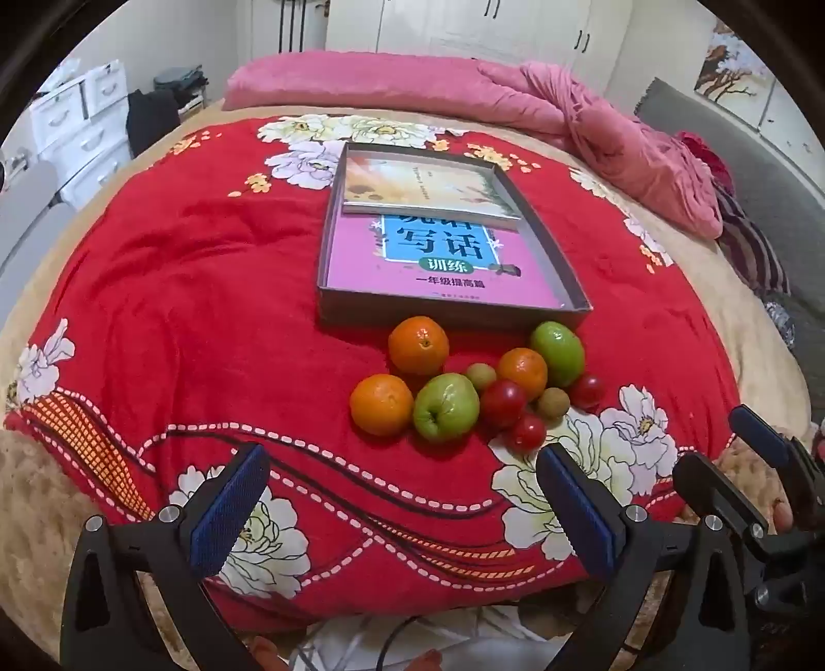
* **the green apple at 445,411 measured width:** 4.3 cm
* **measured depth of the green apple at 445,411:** 18.2 cm
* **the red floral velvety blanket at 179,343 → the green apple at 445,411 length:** 19.8 cm
